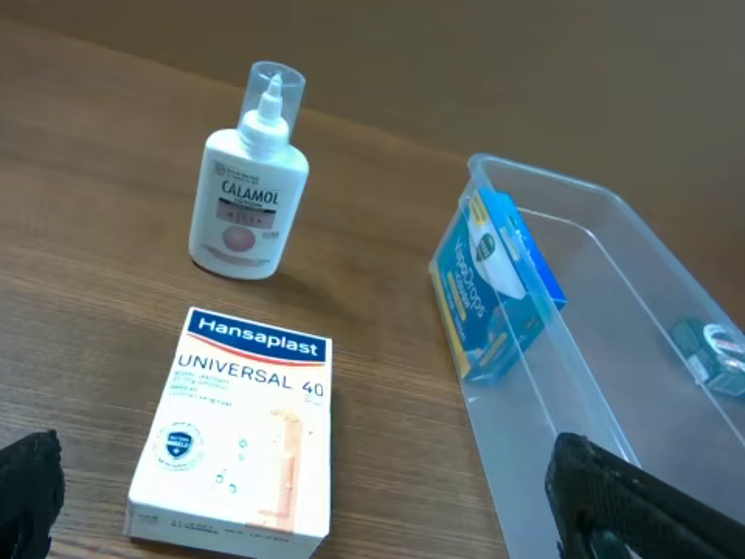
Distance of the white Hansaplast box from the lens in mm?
approximately 224 millimetres
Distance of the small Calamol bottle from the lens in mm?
approximately 295 millimetres
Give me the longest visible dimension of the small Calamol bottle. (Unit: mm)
approximately 139 millimetres
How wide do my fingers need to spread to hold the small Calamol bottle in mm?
approximately 62 millimetres
